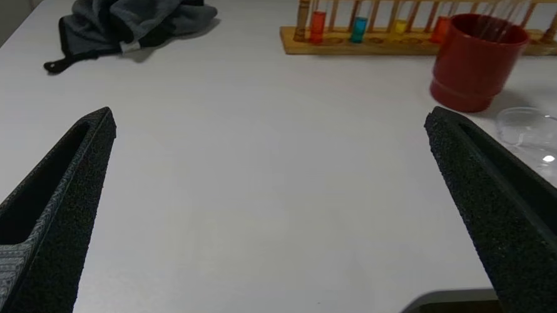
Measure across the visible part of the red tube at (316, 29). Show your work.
Physical span ≈ 4.4 cm
Endpoints: (315, 44), (319, 10)
Span in the image = √((319 − 315)² + (44 − 10)²) = 34 px
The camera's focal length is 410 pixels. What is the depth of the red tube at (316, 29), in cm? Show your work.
Distance from the camera = focal length × physical span ÷ span in the image = 410 × 4.4 ÷ 34 = 53.1 cm
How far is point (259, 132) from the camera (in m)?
0.418
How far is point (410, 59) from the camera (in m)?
0.543
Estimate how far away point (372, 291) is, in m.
0.286
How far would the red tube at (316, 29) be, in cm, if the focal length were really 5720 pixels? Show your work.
Distance from the camera = focal length × physical span ÷ span in the image = 5720 × 4.4 ÷ 34 = 740.2 cm
